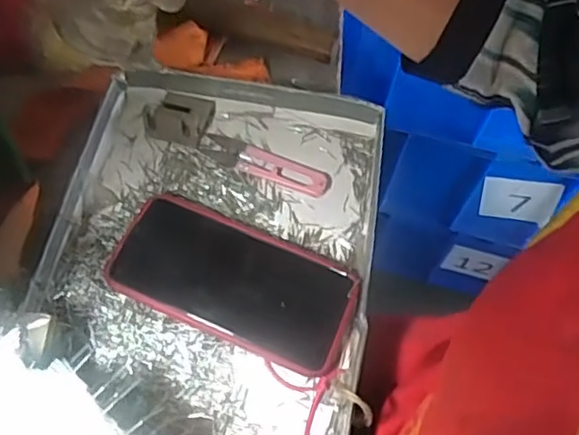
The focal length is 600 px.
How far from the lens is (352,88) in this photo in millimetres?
676

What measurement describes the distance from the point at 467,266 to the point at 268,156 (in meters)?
0.704

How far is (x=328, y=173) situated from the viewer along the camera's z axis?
0.465m

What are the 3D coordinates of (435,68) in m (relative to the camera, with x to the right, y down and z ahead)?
(0.083, -0.084, 0.341)

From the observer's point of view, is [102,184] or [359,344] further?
[102,184]

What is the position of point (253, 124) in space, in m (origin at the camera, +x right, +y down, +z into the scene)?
(-0.029, -0.074, 0.482)

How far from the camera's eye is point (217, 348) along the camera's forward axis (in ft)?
1.292

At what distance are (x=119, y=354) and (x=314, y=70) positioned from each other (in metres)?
0.278

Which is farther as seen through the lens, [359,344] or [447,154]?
[447,154]

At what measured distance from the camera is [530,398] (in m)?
0.217

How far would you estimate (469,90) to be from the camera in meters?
0.329

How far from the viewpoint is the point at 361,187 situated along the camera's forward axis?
1.520 feet

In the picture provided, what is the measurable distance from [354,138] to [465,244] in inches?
23.66

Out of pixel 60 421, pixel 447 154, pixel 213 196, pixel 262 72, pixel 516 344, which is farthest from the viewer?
pixel 447 154

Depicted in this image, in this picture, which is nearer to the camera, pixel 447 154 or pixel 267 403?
pixel 267 403

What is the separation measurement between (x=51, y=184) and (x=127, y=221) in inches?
2.83

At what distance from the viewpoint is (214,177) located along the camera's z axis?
0.454 metres

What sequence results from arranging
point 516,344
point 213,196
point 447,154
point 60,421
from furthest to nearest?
point 447,154 → point 213,196 → point 60,421 → point 516,344

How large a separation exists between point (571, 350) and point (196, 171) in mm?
313

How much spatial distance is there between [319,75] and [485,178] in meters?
0.392

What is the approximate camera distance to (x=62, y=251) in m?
0.408

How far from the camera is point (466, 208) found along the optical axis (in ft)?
2.906

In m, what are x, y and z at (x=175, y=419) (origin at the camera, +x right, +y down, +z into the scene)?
(-0.070, 0.125, 0.372)
